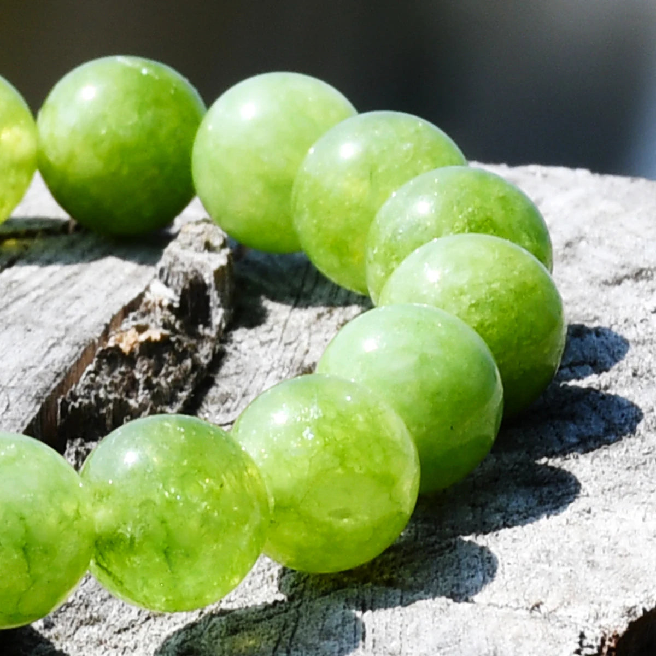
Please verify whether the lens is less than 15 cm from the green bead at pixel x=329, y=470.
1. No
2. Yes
2. Yes
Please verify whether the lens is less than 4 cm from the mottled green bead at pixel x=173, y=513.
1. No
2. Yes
1. No
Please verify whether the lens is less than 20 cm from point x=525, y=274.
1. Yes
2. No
1. Yes
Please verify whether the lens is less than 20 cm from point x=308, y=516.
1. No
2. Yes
2. Yes
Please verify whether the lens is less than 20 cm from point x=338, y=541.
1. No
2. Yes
2. Yes
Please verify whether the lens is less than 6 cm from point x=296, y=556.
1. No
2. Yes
1. No
